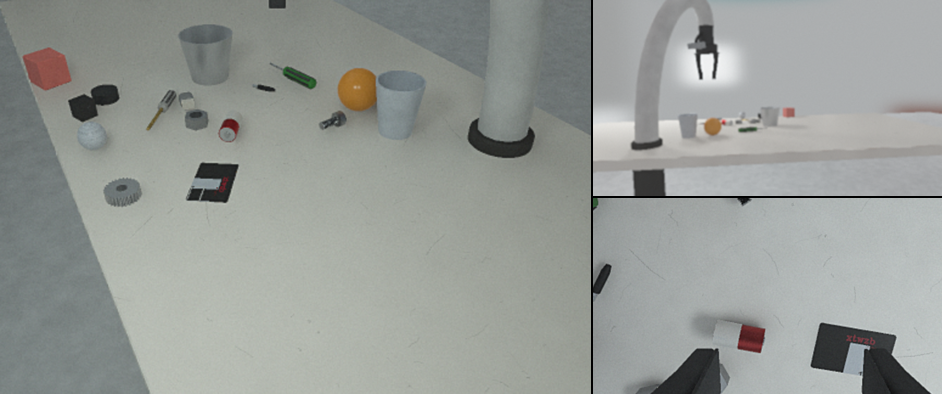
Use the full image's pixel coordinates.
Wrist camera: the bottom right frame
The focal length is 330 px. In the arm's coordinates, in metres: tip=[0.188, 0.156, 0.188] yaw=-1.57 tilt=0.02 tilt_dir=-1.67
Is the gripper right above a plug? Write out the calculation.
Plug: pixel (600, 281)
Where the gripper would land: (787, 268)
Offset right in the picture ≈ -0.185 m
Offset up in the picture ≈ -0.011 m
Picture right, in the arm's axes = (cos(yaw), sin(yaw)) = (cos(-1.57), sin(-1.57)) = (0.001, -1.000)
Picture up, in the arm's axes = (-sin(yaw), cos(yaw)) = (1.000, 0.001)
Move = offset right * picture right + offset up * picture up = -0.185 * (0.001, -1.000) + (-0.011) * (1.000, 0.001) = (-0.011, 0.185) m
Target = tip + move = (0.188, 0.156) + (-0.011, 0.185) = (0.177, 0.341) m
Length of the move = sqrt((-0.011)^2 + 0.185^2) = 0.185 m
Lined up (within 0.02 m)? 0.185 >= 0.02, so no
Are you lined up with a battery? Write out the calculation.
Battery: pixel (738, 336)
Where the gripper would land: (787, 268)
Offset right in the picture ≈ -0.048 m
Offset up in the picture ≈ -0.064 m
Picture right, in the arm's axes = (cos(yaw), sin(yaw)) = (cos(-1.57), sin(-1.57)) = (0.001, -1.000)
Picture up, in the arm's axes = (-sin(yaw), cos(yaw)) = (1.000, 0.001)
Move = offset right * picture right + offset up * picture up = -0.048 * (0.001, -1.000) + (-0.064) * (1.000, 0.001) = (-0.064, 0.048) m
Target = tip + move = (0.188, 0.156) + (-0.064, 0.048) = (0.124, 0.204) m
Length of the move = sqrt((-0.064)^2 + 0.048^2) = 0.080 m
Lined up (within 0.02 m)? 0.080 >= 0.02, so no
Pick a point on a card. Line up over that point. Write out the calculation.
Card: pixel (846, 347)
Where the gripper would land: (787, 268)
Offset right in the picture ≈ 0.064 m
Offset up in the picture ≈ -0.088 m
Picture right, in the arm's axes = (cos(yaw), sin(yaw)) = (cos(-1.57), sin(-1.57)) = (0.001, -1.000)
Picture up, in the arm's axes = (-sin(yaw), cos(yaw)) = (1.000, 0.001)
Move = offset right * picture right + offset up * picture up = 0.064 * (0.001, -1.000) + (-0.088) * (1.000, 0.001) = (-0.088, -0.064) m
Target = tip + move = (0.188, 0.156) + (-0.088, -0.064) = (0.100, 0.092) m
Length of the move = sqrt((-0.088)^2 + (-0.064)^2) = 0.109 m
Lined up to begin with (within 0.02 m)? 0.109 >= 0.02, so no
